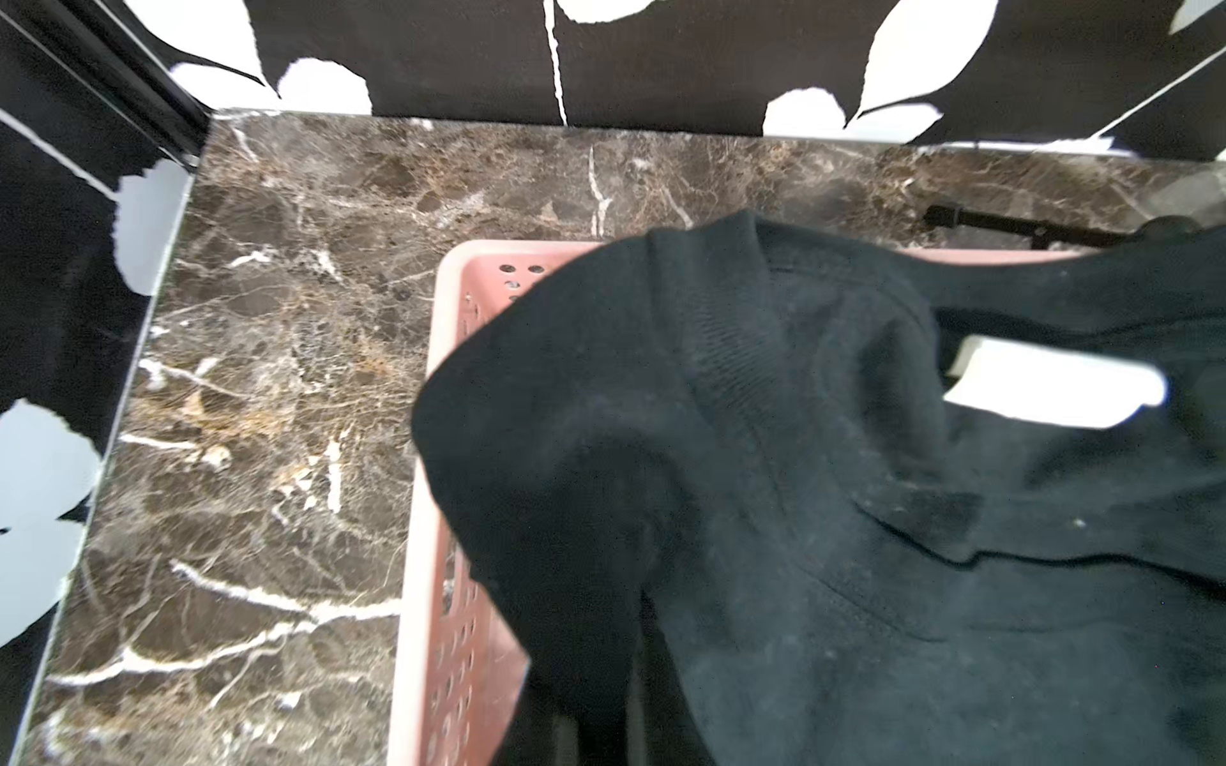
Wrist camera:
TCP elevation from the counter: 163 millimetres
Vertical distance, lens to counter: 269 millimetres
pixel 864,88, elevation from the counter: 35 millimetres
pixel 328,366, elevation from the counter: 0 millimetres
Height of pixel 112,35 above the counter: 47 millimetres
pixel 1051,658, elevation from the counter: 115 millimetres
